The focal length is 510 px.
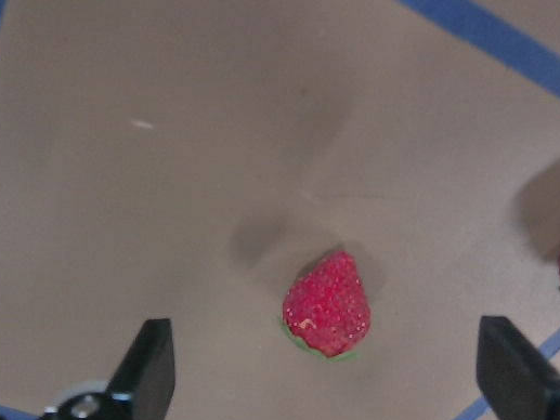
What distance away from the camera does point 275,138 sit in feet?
0.53

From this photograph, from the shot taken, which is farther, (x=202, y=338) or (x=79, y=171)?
(x=202, y=338)

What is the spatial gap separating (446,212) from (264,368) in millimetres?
102

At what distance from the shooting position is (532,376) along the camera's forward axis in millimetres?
111

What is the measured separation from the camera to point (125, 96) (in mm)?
153

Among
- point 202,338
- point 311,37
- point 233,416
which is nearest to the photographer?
point 311,37

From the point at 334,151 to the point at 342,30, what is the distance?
0.123ft

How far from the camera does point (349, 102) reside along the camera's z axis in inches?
6.08

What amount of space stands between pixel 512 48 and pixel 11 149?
0.16 m

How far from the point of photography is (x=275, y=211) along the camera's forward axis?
6.91 inches

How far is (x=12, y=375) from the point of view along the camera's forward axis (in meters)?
0.22

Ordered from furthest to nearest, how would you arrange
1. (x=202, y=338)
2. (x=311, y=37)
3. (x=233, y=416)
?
(x=233, y=416) → (x=202, y=338) → (x=311, y=37)

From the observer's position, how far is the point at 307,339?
0.558 ft

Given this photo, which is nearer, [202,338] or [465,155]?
[465,155]

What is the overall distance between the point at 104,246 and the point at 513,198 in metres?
0.14

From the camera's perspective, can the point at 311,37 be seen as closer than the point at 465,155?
Yes

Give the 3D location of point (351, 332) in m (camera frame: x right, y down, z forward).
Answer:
(0.024, 0.041, 0.171)

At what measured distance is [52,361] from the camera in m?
0.21

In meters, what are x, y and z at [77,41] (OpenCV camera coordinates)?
(-0.057, -0.048, 0.144)

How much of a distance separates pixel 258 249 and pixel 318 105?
0.191 feet

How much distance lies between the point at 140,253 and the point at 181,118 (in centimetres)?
5.6

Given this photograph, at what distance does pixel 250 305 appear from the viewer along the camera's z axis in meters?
0.20

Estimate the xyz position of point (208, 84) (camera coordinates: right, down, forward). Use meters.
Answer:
(-0.021, -0.037, 0.151)
